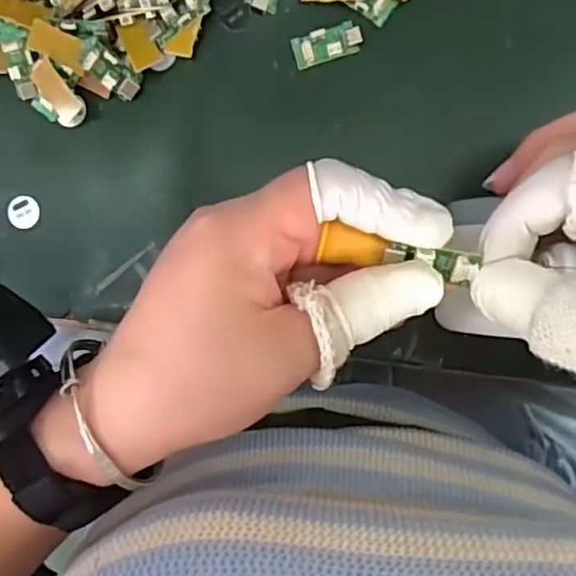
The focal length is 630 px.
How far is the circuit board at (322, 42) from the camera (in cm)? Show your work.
Opposite edges: (293, 54), (361, 32)
Actual span ≈ 3.5 cm
Span in the image = √((361 − 293)² + (54 − 32)²) = 71 px
Distance = focal length × actual span / span in the image = 630 × 3.5 / 71 = 31.1 cm
